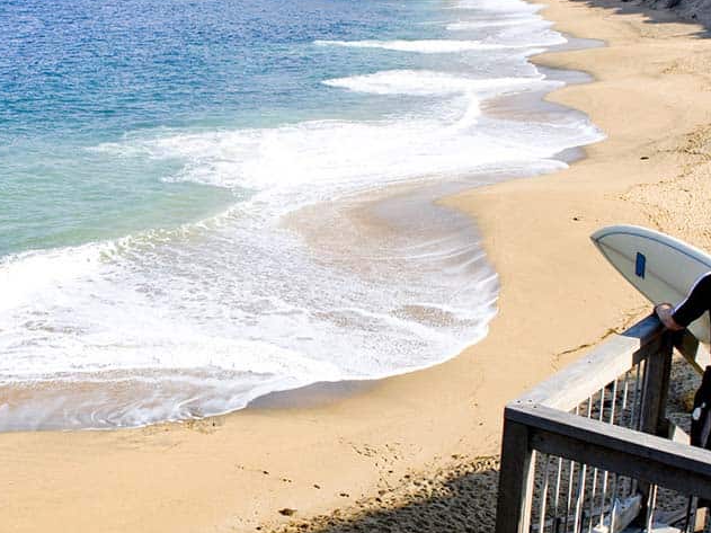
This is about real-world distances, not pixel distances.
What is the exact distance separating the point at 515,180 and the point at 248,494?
11.7 meters

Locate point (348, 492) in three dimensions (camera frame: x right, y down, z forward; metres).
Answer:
(-0.06, 1.94, 8.26)

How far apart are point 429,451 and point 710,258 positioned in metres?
4.78

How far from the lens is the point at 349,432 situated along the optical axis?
9.45m

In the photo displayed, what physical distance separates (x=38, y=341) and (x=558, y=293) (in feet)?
22.3

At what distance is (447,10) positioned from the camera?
60769mm

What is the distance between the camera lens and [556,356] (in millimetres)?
11084

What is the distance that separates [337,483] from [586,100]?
21.1 m

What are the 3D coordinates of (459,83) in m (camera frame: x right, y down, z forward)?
(3.46, -6.12, 31.67)

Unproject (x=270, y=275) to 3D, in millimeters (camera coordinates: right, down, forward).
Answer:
(-1242, 128, 13882)

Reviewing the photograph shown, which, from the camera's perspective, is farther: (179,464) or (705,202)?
(705,202)

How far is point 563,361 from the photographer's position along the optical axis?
10.9 m

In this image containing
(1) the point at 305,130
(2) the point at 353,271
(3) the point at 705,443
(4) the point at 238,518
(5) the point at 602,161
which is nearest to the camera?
(3) the point at 705,443

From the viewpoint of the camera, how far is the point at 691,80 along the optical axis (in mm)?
29064

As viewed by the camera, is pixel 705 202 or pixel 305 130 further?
pixel 305 130

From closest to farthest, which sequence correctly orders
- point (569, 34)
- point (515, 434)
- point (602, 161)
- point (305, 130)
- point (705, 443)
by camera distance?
point (515, 434), point (705, 443), point (602, 161), point (305, 130), point (569, 34)

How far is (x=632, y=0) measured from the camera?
56.2 m

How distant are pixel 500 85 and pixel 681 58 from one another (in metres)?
7.20

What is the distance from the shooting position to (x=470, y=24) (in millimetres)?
51585

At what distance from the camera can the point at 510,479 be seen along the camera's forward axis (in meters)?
3.46

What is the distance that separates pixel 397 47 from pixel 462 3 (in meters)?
26.1

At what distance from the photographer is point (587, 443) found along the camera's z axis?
3.30 m

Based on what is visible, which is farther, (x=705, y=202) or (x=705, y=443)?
(x=705, y=202)
